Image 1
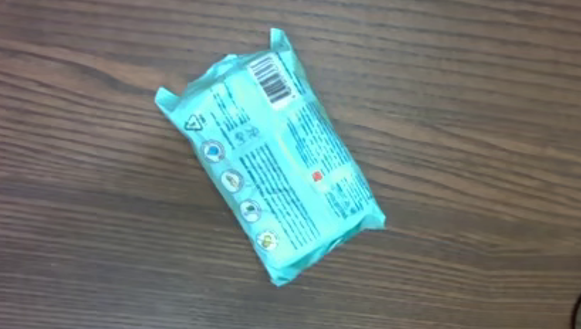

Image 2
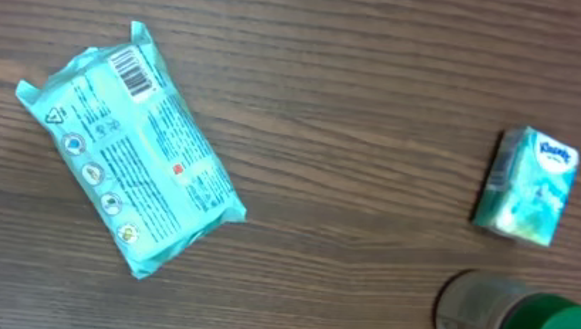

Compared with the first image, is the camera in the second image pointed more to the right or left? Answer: right
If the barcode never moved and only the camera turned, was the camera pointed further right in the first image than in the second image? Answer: no
